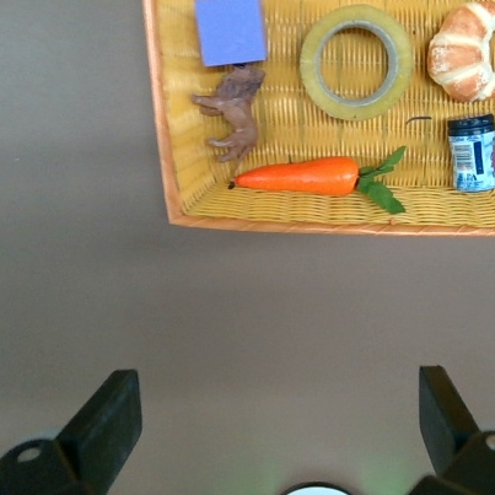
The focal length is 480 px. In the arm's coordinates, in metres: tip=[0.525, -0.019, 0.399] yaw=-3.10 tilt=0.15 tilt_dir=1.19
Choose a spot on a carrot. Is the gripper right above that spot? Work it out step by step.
Carrot: at (335, 176)
Spot straight below the gripper: (319, 173)
Error right in the picture ≈ 0.018 m
Error up in the picture ≈ -0.003 m
Picture right, in the arm's axes = (cos(yaw), sin(yaw)) = (cos(-3.10), sin(-3.10)) = (-0.999, -0.042)
Picture up, in the arm's axes = (-sin(yaw), cos(yaw)) = (0.042, -0.999)
Move = error right * picture right + error up * picture up = 0.018 * (-0.999, -0.042) + (-0.003) * (0.042, -0.999) = (-0.018, 0.002) m
Goal = tip + move = (0.525, -0.019) + (-0.018, 0.002) = (0.507, -0.017) m
Length of the move = sqrt((-0.018)^2 + 0.002^2) = 0.018 m
Lined up (within 0.02 m)? 0.018 < 0.02, so yes
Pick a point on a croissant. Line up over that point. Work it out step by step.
Croissant: at (458, 59)
Spot straight below the gripper: (319, 173)
Error right in the picture ≈ 0.138 m
Error up in the picture ≈ 0.117 m
Picture right, in the arm's axes = (cos(yaw), sin(yaw)) = (cos(-3.10), sin(-3.10)) = (-0.999, -0.042)
Picture up, in the arm's axes = (-sin(yaw), cos(yaw)) = (0.042, -0.999)
Move = error right * picture right + error up * picture up = 0.138 * (-0.999, -0.042) + 0.117 * (0.042, -0.999) = (-0.133, -0.123) m
Goal = tip + move = (0.525, -0.019) + (-0.133, -0.123) = (0.392, -0.142) m
Length of the move = sqrt((-0.133)^2 + (-0.123)^2) = 0.181 m
Lined up before the move (within 0.02 m)? 0.181 >= 0.02, so no
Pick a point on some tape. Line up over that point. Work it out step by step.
Tape: at (371, 19)
Spot straight below the gripper: (319, 173)
Error right in the picture ≈ 0.052 m
Error up in the picture ≈ 0.156 m
Picture right, in the arm's axes = (cos(yaw), sin(yaw)) = (cos(-3.10), sin(-3.10)) = (-0.999, -0.042)
Picture up, in the arm's axes = (-sin(yaw), cos(yaw)) = (0.042, -0.999)
Move = error right * picture right + error up * picture up = 0.052 * (-0.999, -0.042) + 0.156 * (0.042, -0.999) = (-0.045, -0.158) m
Goal = tip + move = (0.525, -0.019) + (-0.045, -0.158) = (0.480, -0.177) m
Length of the move = sqrt((-0.045)^2 + (-0.158)^2) = 0.164 m
Lined up before the move (within 0.02 m)? 0.164 >= 0.02, so no
